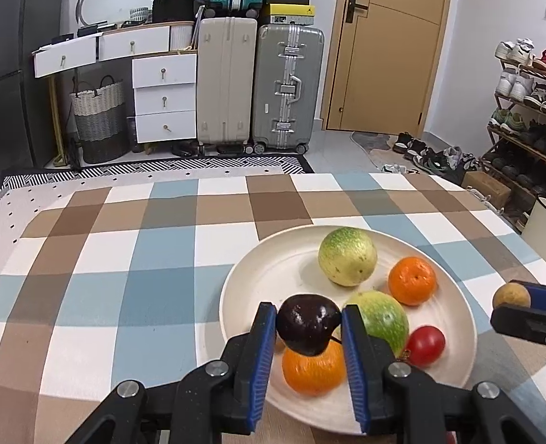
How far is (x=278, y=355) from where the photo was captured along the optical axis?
0.708 feet

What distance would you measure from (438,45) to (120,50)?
96.65 inches

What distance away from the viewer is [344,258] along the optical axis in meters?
0.25

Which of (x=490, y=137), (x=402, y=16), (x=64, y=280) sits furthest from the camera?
(x=402, y=16)

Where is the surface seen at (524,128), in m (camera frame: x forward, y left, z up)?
(1.271, -1.521, 0.611)

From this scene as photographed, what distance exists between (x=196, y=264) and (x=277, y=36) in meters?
1.54

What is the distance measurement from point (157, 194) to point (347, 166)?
157.1cm

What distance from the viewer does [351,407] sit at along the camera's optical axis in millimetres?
172

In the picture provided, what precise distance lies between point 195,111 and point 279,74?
1.724 feet

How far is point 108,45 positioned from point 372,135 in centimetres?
218.8

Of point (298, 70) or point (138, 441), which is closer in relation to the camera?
point (138, 441)

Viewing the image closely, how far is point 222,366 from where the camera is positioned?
0.258 feet

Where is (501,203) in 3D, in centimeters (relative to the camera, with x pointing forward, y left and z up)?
(133.4, -130.1, 12.5)

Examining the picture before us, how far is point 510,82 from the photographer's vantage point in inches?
47.61

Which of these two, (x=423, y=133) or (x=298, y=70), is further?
(x=423, y=133)

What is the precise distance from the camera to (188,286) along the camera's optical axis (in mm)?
278

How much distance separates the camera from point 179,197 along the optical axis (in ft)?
1.36

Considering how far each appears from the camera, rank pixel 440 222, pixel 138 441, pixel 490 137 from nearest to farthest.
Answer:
pixel 138 441
pixel 440 222
pixel 490 137

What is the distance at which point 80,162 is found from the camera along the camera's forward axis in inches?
68.75

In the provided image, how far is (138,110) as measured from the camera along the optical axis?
1600mm

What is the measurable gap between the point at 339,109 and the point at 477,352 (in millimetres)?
2382

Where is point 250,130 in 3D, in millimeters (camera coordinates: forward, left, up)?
(1782, 147, 562)

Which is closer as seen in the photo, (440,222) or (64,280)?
(64,280)
